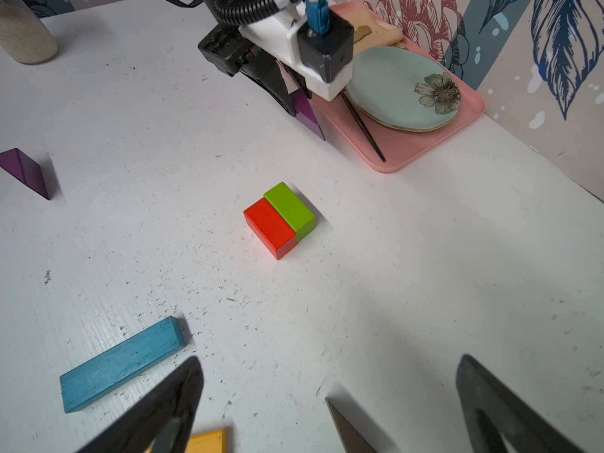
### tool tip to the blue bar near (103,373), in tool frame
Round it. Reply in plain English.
That's 20 cm to the left, 12 cm down and 8 cm forward.

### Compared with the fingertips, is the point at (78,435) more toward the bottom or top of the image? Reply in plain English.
The point at (78,435) is nearer the bottom of the image than the fingertips.

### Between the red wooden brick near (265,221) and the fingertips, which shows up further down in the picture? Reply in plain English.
In the picture, the fingertips appear further down.

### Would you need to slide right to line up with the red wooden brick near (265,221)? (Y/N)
N

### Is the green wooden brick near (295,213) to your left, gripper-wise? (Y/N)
Y

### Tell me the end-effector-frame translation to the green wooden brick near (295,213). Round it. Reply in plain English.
In the end effector's own frame, reaching the green wooden brick near (295,213) takes a move of 4 cm to the left, 3 cm down and 20 cm forward.

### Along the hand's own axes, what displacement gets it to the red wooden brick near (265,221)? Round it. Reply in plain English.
The TCP reaches the red wooden brick near (265,221) after a tool-frame translation of 7 cm to the left, 4 cm down and 19 cm forward.

